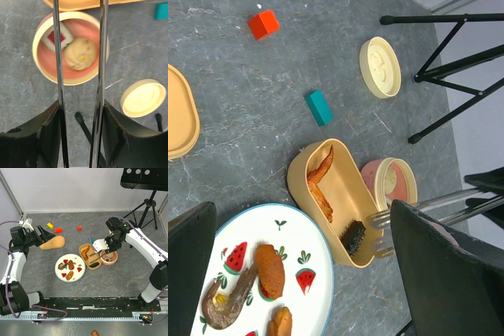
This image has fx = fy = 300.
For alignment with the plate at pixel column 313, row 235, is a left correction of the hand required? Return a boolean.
false
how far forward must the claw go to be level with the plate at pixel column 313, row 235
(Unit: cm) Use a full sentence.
The plate at pixel column 313, row 235 lies ahead of the gripper tips, along the gripper axis, by 10.9 centimetres.
